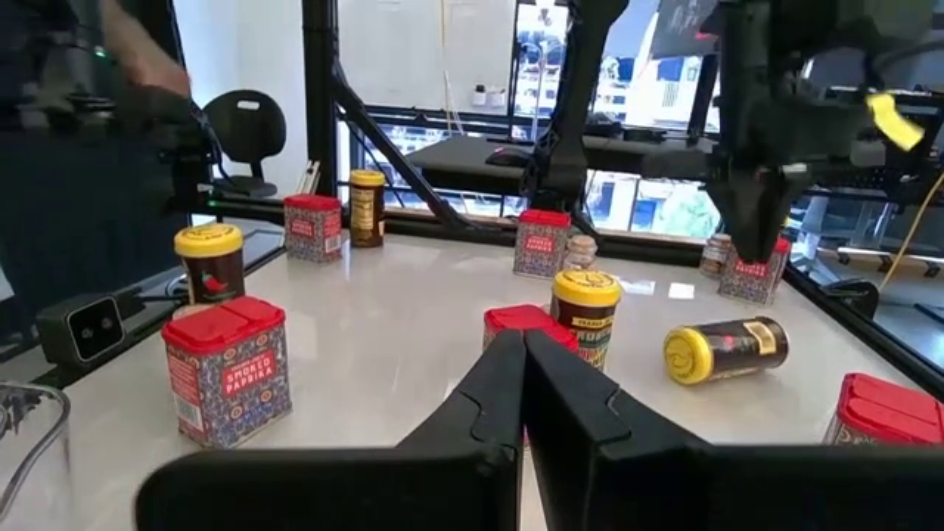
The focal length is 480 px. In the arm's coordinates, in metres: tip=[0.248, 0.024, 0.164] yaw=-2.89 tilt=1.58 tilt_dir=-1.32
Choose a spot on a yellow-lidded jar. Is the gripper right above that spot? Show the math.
Yellow-lidded jar: pixel (587, 292)
Where the gripper would land: below the picture
Offset right in the picture ≈ 0.073 m
Offset up in the picture ≈ 0.216 m
Picture right, in the arm's axes = (cos(yaw), sin(yaw)) = (cos(-2.89), sin(-2.89)) = (-0.969, -0.249)
Picture up, in the arm's axes = (-sin(yaw), cos(yaw)) = (0.249, -0.969)
Move = offset right × picture right + offset up × picture up = 0.073 × (-0.969, -0.249) + 0.216 × (0.249, -0.969) = (-0.017, -0.227) m
Target = tip + move = (0.248, 0.024) + (-0.017, -0.227) = (0.231, -0.203) m
Length of the move = √((-0.017)² + (-0.227)²) = 0.228 m
Lined up (within 0.02 m)? 0.228 ≥ 0.02, so no
